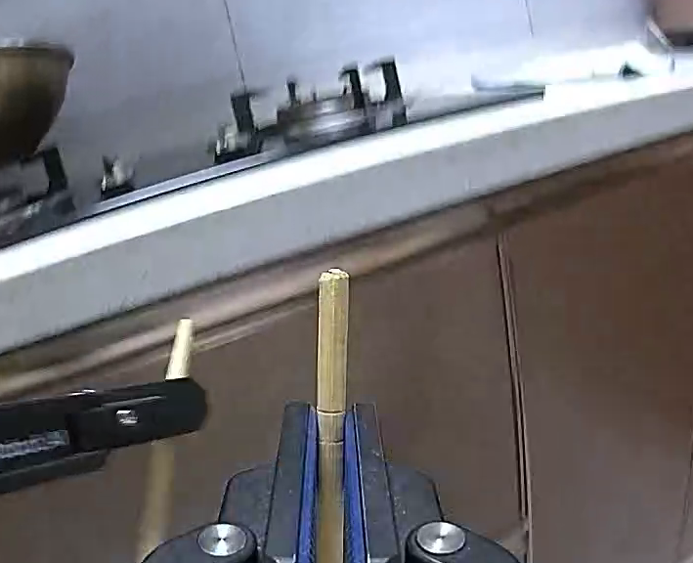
From the viewpoint of this photo, the surface at [216, 307] is 37.5 centimeters away.
The surface at [648, 527] is at a depth of 68.0 centimeters.
The surface at [22, 15] lies at roughly 74.0 centimeters from the camera.
The vector from the surface at [678, 428] to the surface at [216, 307] has a length of 58.0 centimeters.
Along the camera's viewing axis, the surface at [523, 445] is 52.5 centimeters out.
Comparing the surface at [534, 399] with the surface at [678, 428], the object at greater depth is the surface at [678, 428].
